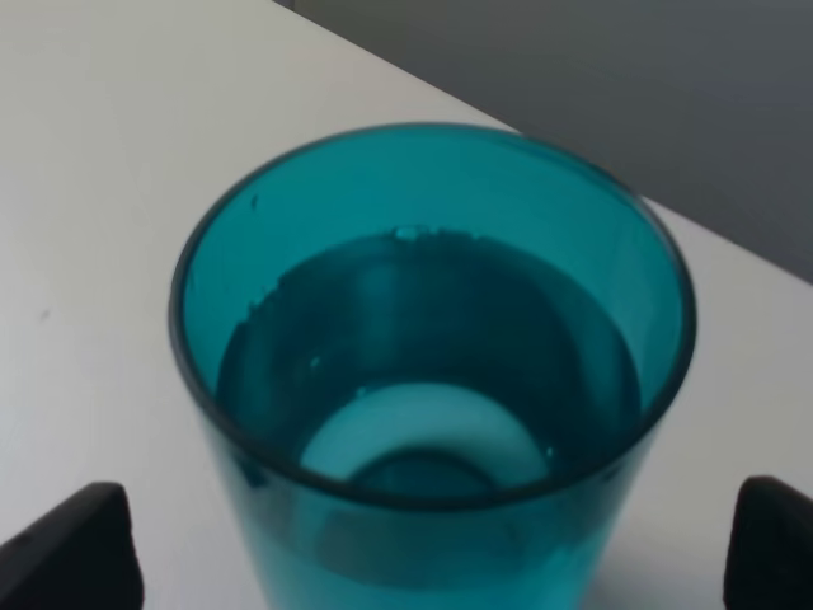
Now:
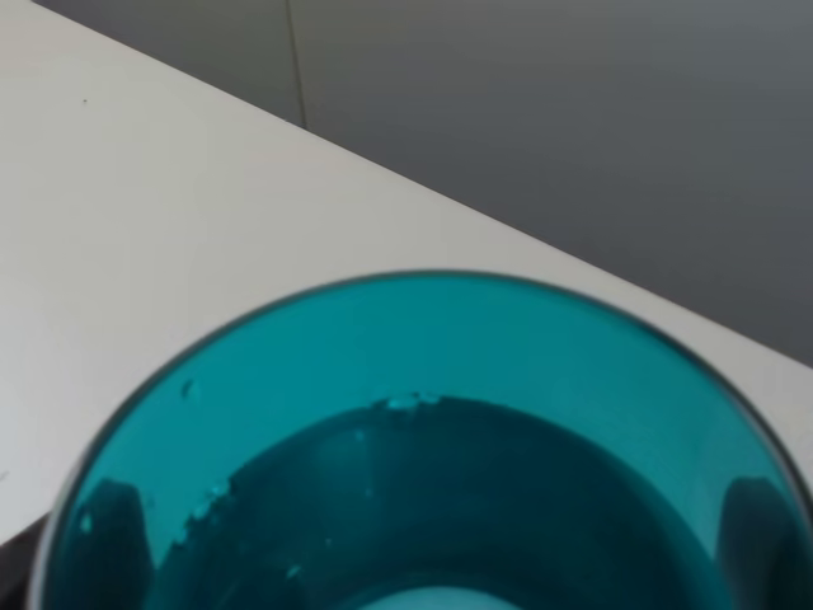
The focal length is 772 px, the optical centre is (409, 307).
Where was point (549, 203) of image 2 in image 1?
[528, 103]
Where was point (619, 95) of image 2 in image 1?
out of view
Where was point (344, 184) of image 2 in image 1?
[340, 72]
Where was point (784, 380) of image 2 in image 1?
[719, 259]
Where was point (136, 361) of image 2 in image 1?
[155, 223]
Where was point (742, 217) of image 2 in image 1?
[704, 122]
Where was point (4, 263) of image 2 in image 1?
[25, 132]
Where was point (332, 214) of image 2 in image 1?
[328, 99]
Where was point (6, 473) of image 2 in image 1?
[47, 312]
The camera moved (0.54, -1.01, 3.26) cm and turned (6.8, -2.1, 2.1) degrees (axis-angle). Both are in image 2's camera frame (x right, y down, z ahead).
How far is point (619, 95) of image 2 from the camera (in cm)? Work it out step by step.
Match in image 1: out of view, so can't triangulate
Estimated depth: about 36.1 cm
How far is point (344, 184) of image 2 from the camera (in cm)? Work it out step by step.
Match in image 1: (340, 72)
Lens distortion: small
With the camera's turn undone = (340, 72) rotated by (-6.8, 2.1, -2.1) degrees = (363, 172)
Parallax in x = 363 - 344 = 19 px
Pixels from centre = 363 - 409 = -46 px
Depth = (focal length * move right - pixels from centre * move ahead) / parallax = (772 * 0.54 - (-46) * 3.26) / 19 = (416.88 - (-149.96)) / 19 = 566.84 / 19 = 29.8 cm
